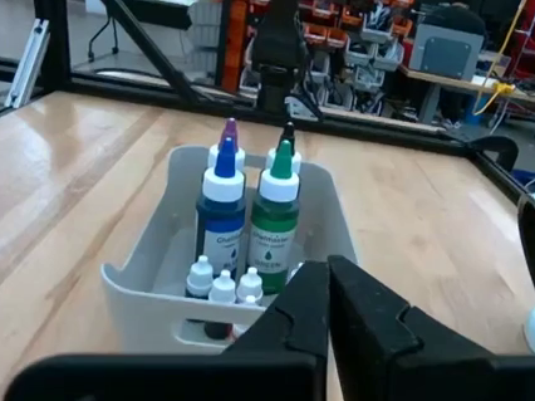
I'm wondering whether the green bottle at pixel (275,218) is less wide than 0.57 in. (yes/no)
No.

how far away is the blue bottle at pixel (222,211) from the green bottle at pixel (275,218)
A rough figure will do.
Around 4 cm.

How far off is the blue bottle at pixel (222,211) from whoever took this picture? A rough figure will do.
Around 28 cm.

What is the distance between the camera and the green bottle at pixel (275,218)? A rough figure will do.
Around 29 cm.

